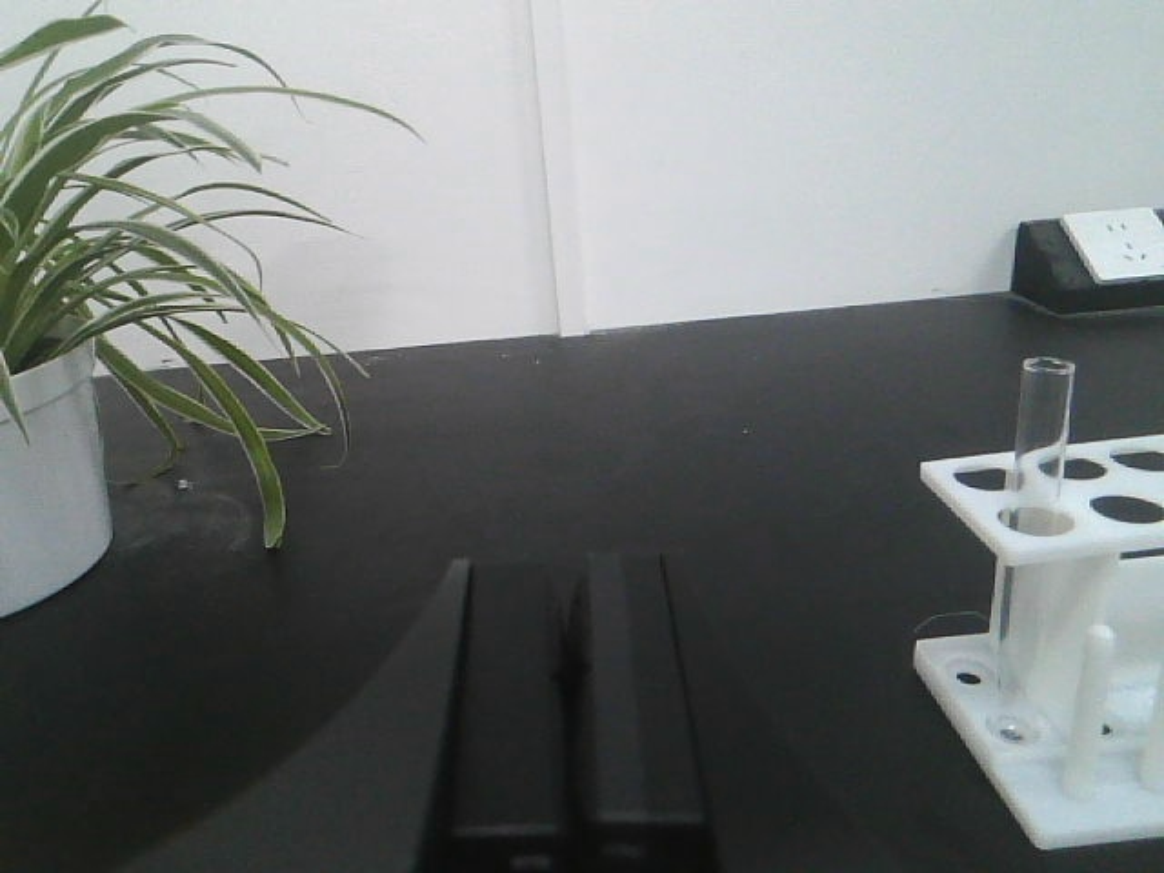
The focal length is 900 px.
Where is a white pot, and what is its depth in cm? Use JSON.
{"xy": [46, 501], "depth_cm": 47.4}
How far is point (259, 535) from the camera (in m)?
0.537
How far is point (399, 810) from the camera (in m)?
0.068
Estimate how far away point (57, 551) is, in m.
0.486
